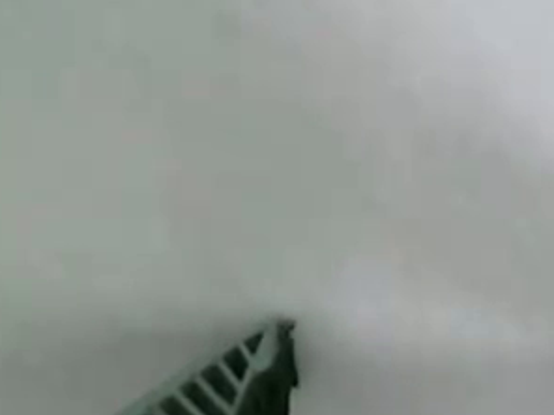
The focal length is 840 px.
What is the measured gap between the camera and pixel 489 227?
111 millimetres

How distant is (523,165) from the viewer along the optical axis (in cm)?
10.7

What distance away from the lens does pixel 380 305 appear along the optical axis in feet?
0.385

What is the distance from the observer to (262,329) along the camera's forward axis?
117mm

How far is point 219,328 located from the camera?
0.120 meters

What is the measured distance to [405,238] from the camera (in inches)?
4.44

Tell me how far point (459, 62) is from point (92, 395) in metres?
0.071

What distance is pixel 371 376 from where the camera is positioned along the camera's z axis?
0.400 ft

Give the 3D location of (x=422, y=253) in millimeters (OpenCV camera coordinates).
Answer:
(20, 6, 114)

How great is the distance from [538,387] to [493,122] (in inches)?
1.62

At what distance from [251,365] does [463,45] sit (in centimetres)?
4.8

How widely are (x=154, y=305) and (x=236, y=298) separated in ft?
0.038

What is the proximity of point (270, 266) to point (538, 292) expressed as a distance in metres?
0.037

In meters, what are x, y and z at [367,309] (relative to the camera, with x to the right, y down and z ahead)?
(0.013, 0.014, 0.118)

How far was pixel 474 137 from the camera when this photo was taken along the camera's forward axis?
0.349 feet

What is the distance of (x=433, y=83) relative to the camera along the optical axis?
104 millimetres

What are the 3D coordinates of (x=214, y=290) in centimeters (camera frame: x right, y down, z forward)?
(-0.9, 1.2, 11.8)
